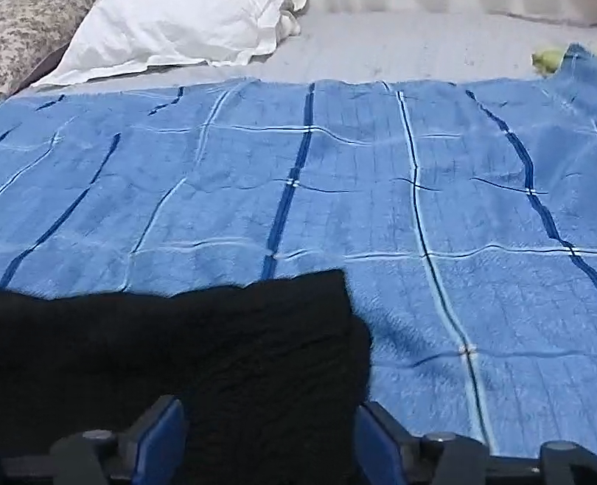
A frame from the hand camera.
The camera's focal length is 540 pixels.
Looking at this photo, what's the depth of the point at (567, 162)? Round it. about 45 cm
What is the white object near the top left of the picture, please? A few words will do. A white pillow
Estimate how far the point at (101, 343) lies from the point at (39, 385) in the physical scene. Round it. about 4 cm
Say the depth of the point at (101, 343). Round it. about 24 cm
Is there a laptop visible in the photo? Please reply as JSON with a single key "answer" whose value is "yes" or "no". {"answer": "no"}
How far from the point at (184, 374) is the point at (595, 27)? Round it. about 162 cm
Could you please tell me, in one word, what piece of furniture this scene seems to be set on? Bed
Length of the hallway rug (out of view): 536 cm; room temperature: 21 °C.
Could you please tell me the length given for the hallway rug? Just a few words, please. 536 cm
